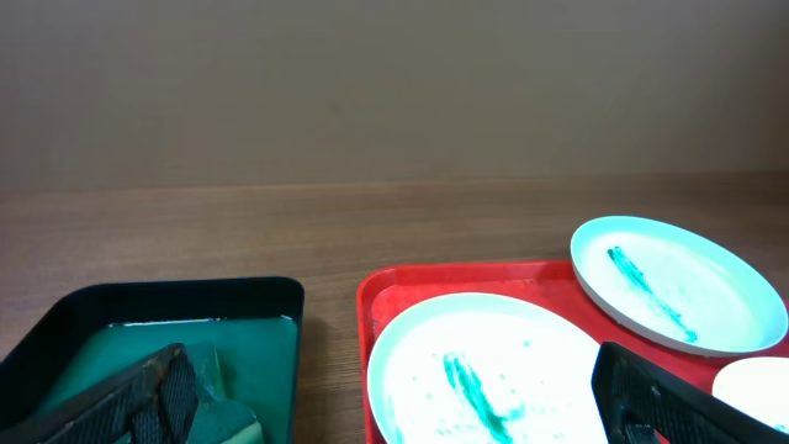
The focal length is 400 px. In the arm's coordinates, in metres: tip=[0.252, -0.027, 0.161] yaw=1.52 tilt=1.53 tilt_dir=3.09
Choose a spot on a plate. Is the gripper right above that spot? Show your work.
Plate: pixel (481, 368)
Where the gripper would land: below the image
Offset right in the image ≈ 0.075 m
Offset up in the image ≈ 0.150 m
Image right, in the arm's axes = (cos(yaw), sin(yaw)) = (cos(1.52), sin(1.52)) = (0.051, 0.999)
Image up, in the arm's axes = (-sin(yaw), cos(yaw)) = (-0.999, 0.051)
Move = offset right · image right + offset up · image up = 0.075 · (0.051, 0.999) + 0.150 · (-0.999, 0.051) = (-0.146, 0.083) m
New position = tip + move = (0.252, -0.027) + (-0.146, 0.083) = (0.106, 0.056) m
Length of the move = √((-0.146)² + 0.083²) = 0.168 m
Lined up (within 0.02 m)? 0.168 ≥ 0.02, so no
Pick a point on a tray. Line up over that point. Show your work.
Tray: pixel (540, 283)
Where the gripper would land: below the image
Offset right in the image ≈ 0.159 m
Offset up in the image ≈ 0.265 m
Image right, in the arm's axes = (cos(yaw), sin(yaw)) = (cos(1.52), sin(1.52)) = (0.051, 0.999)
Image up, in the arm's axes = (-sin(yaw), cos(yaw)) = (-0.999, 0.051)
Move = offset right · image right + offset up · image up = 0.159 · (0.051, 0.999) + 0.265 · (-0.999, 0.051) = (-0.257, 0.172) m
New position = tip + move = (0.252, -0.027) + (-0.257, 0.172) = (-0.005, 0.145) m
Length of the move = √((-0.257)² + 0.172²) = 0.309 m
Lined up to begin with (within 0.02 m)? 0.309 ≥ 0.02, so no
